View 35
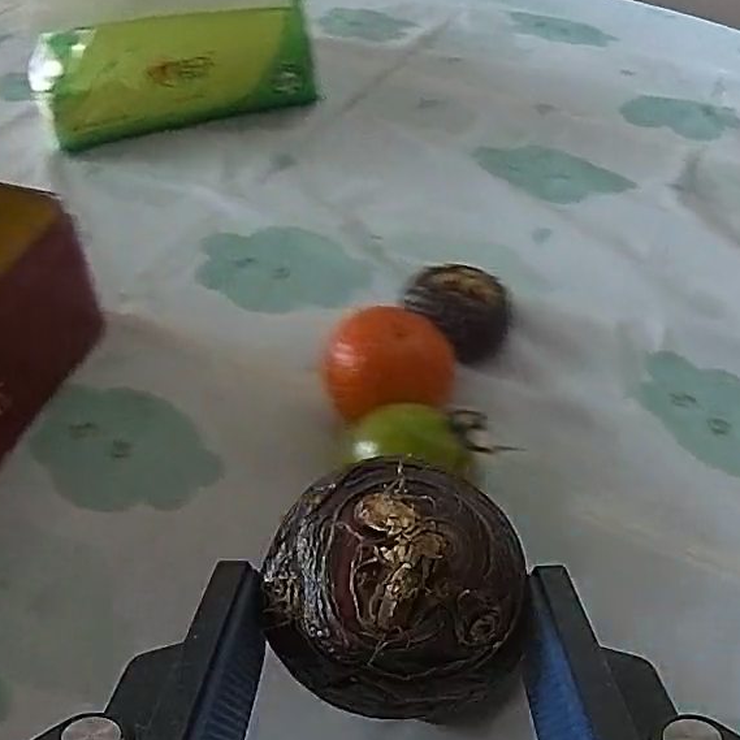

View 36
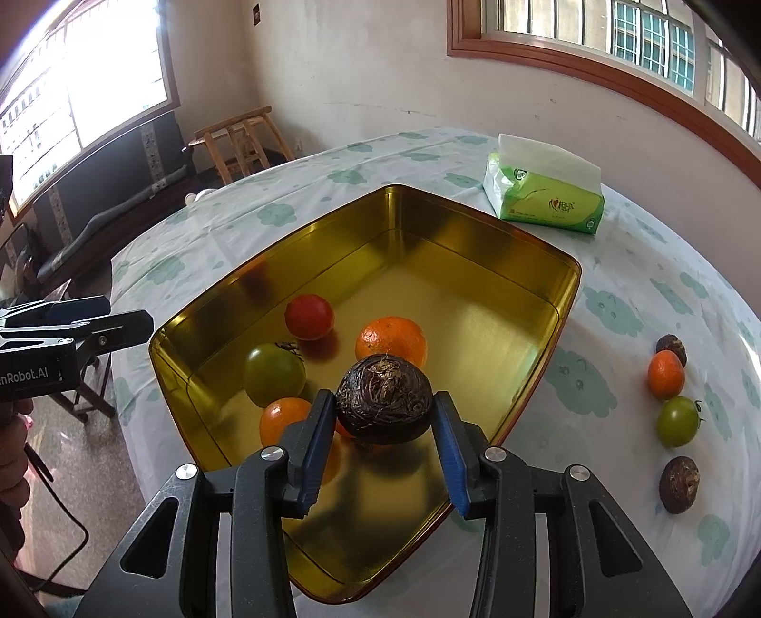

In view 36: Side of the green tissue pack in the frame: right.
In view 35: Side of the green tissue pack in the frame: left.
